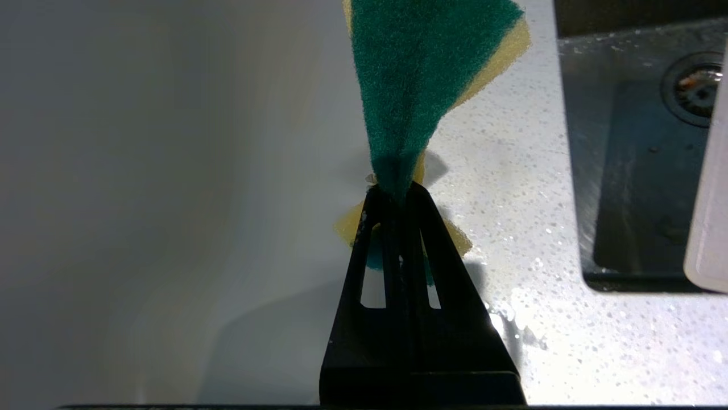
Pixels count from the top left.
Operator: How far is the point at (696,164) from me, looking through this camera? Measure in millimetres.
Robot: Roughly 322 millimetres
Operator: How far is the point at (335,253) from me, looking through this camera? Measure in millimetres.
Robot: Roughly 368 millimetres
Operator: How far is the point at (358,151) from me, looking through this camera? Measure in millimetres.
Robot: Roughly 373 millimetres
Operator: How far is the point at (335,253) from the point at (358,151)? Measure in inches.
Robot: Roughly 4.1 inches
